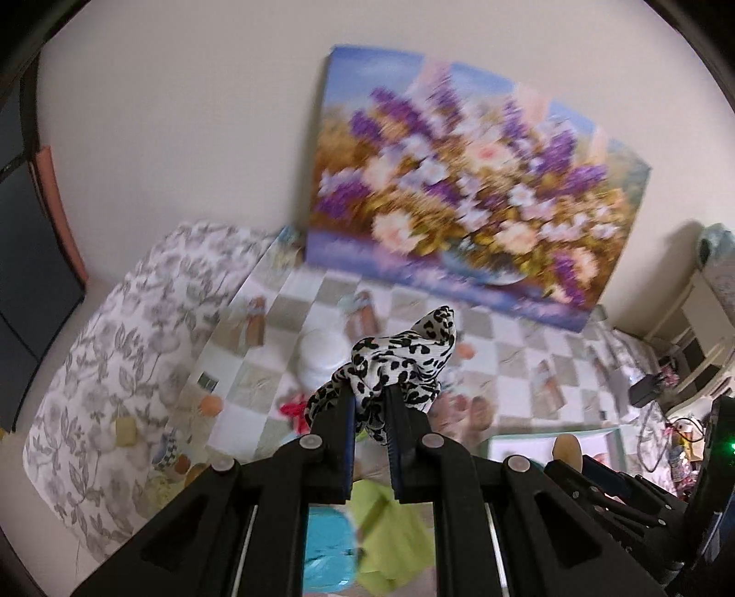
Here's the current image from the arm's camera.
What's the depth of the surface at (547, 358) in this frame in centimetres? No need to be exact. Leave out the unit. 43
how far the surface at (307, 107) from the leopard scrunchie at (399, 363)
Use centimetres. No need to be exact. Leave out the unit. 49
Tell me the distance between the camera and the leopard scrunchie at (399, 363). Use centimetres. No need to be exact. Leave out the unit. 11
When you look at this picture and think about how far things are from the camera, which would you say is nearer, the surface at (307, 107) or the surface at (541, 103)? surface at (541, 103)
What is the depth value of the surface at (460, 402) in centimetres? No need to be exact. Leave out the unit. 37
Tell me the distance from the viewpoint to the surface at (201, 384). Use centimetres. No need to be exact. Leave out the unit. 32
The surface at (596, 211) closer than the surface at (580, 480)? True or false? false
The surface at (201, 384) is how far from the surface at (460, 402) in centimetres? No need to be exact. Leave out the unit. 36
